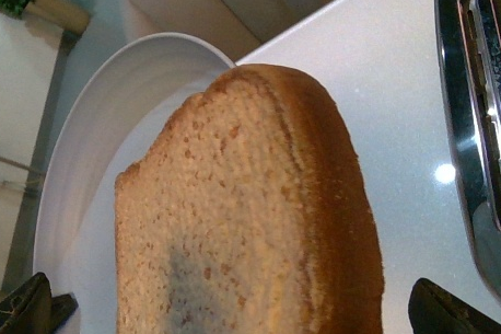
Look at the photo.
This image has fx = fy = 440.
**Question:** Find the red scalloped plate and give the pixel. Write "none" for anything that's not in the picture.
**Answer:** none

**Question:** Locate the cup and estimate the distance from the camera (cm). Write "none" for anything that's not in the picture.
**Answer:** none

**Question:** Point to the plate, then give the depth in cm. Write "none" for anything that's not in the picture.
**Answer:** (85,210), 28 centimetres

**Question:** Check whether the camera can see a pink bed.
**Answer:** no

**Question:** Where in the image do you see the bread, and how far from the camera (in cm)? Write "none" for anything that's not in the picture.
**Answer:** (237,277), 10 centimetres

